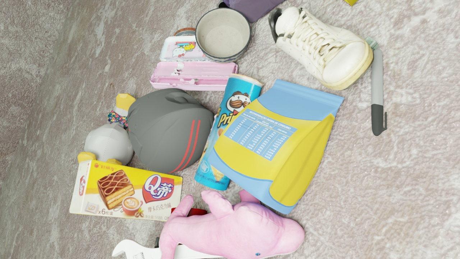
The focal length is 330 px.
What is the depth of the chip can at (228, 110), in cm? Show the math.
Edges: (247, 76), (208, 187)
True span across the line of sight ≈ 23.8 cm
Span in pixels = √((247 - 208)² + (187 - 76)²) = 118 px
Distance from the camera = focal length · true span / span in pixels = 330 · 23.8 / 118 = 66.6 cm
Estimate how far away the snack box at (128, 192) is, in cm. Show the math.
Edges: (74, 185), (181, 198)
True span across the line of sight ≈ 23.8 cm
Span in pixels = √((181 - 74)² + (198 - 185)²) = 108 px
Distance from the camera = focal length · true span / span in pixels = 330 · 23.8 / 108 = 72.7 cm
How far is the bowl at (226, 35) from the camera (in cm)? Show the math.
Edges: (195, 35), (251, 35)
True span across the line of sight ≈ 11.9 cm
Span in pixels = 251 - 195 = 56 px
Distance from the camera = focal length · true span / span in pixels = 330 · 11.9 / 56 = 70.1 cm
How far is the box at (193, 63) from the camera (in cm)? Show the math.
Edges: (155, 67), (237, 71)
True span across the line of sight ≈ 19.2 cm
Span in pixels = √((237 - 155)² + (71 - 67)²) = 82 px
Distance from the camera = focal length · true span / span in pixels = 330 · 19.2 / 82 = 77.3 cm
